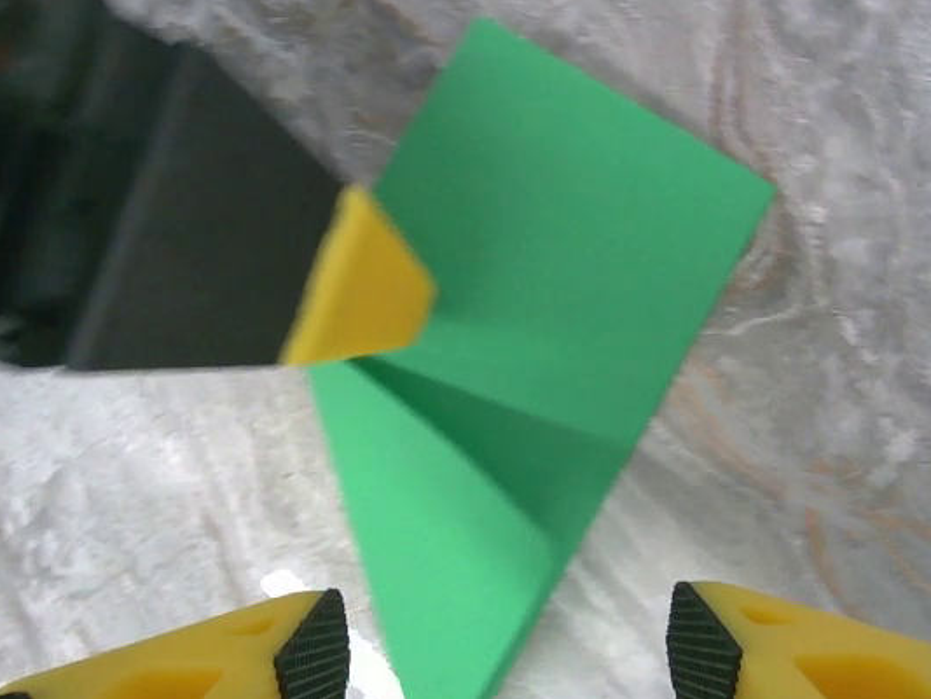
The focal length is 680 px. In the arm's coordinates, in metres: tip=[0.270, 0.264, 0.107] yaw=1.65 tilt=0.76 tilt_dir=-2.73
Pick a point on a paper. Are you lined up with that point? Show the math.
Paper: at (551, 273)
Where the gripper would land if it went straight down: (615, 582)
Gap right in the image: about -0.014 m
Gap up in the image: about 0.090 m
Image right, in the arm's axes = (cos(yaw), sin(yaw)) = (cos(1.65), sin(1.65)) = (-0.079, 0.997)
Image up, in the arm's axes = (-sin(yaw), cos(yaw)) = (-0.997, -0.079)
Move = gap right * image right + gap up * image up = -0.014 * (-0.079, 0.997) + 0.090 * (-0.997, -0.079) = (-0.089, -0.021) m
Target = tip + move = (0.270, 0.264) + (-0.089, -0.021) = (0.181, 0.243) m
Length of the move = sqrt((-0.089)^2 + (-0.021)^2) = 0.091 m
Lined up (within 0.02 m)? 0.091 >= 0.02, so no
